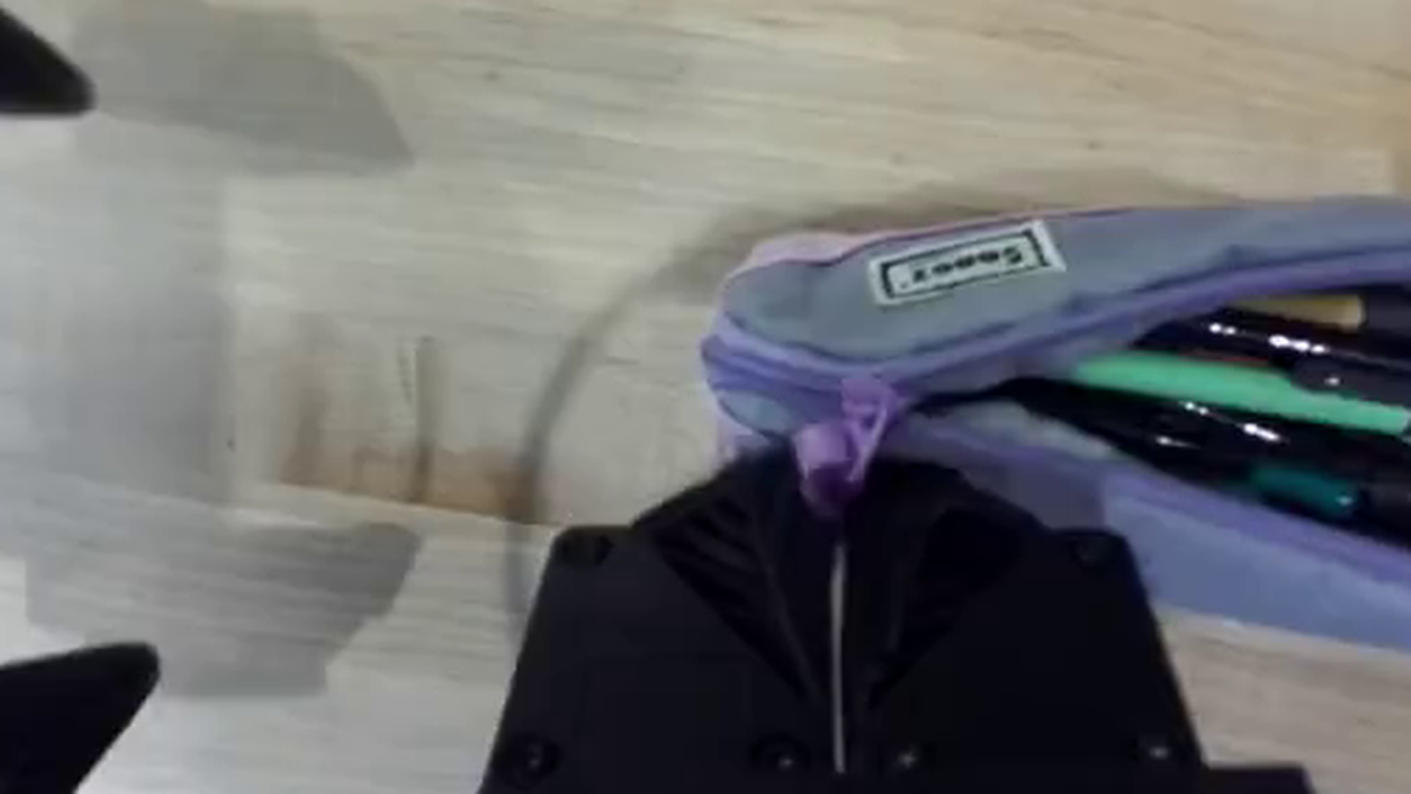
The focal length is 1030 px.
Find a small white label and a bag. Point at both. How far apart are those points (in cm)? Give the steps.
Small white label: pixel (941, 267), depth: about 21.8 cm
Bag: pixel (885, 318), depth: about 21.4 cm
Difference in the image plane: about 1.6 cm
Depth difference = 21.8 - 21.4 = 0.4 cm
Total distance = sqrt(difference in the image plane^2 + depth difference^2) = sqrt(1.6^2 + 0.4^2) = 1.6 cm
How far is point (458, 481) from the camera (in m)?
0.276
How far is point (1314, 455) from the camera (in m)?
0.236
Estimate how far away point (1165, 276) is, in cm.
21.1
